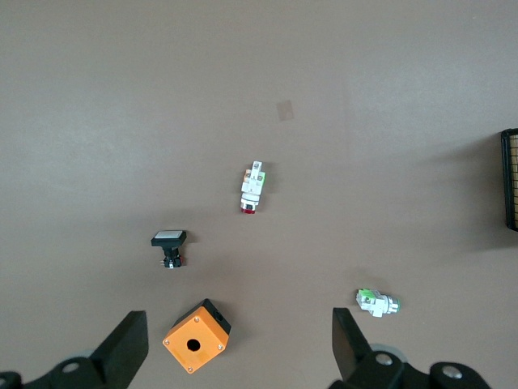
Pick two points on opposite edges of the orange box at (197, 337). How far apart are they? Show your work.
Real span ≈ 9.7 cm
Endpoints: (174, 357), (222, 317)
Span in pixels = sqrt((222 - 174)^2 + (357 - 317)^2) = 62 px
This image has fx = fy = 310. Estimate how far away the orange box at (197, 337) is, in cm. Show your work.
Depth = focal length * real span / span in pixels = 310 * 9.7 / 62 = 48.5 cm
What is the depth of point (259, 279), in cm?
54.1
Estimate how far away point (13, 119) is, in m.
0.53
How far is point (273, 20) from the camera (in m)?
0.48
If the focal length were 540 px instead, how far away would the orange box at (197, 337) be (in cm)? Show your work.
Depth = focal length * real span / span in pixels = 540 * 9.7 / 62 = 84.5 cm
